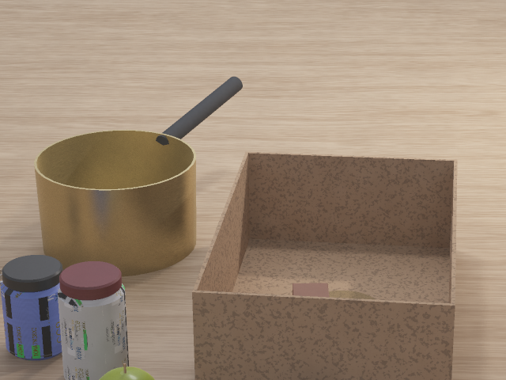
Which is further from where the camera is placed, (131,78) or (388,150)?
(131,78)

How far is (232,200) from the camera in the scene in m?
1.648

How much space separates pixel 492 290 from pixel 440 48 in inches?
36.75

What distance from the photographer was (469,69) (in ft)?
7.978

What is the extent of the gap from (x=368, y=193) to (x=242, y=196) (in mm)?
160

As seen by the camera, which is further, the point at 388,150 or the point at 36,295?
the point at 388,150

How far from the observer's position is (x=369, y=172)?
1.758 metres

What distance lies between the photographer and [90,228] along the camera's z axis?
170.5cm

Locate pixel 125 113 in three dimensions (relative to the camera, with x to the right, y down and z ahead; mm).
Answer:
(-201, -120, 2254)

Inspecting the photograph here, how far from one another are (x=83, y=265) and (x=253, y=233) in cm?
37.4

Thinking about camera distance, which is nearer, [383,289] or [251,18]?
[383,289]

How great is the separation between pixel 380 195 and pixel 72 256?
38.5cm

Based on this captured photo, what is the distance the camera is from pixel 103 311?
1.448m

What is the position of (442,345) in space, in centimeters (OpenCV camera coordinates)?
(18.7, 15.3, 141.4)

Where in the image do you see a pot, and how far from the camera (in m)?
(123, 215), 1.697 m

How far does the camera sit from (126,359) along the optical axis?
4.901ft

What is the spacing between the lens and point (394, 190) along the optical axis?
1763 mm

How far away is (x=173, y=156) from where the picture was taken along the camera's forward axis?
6.055ft
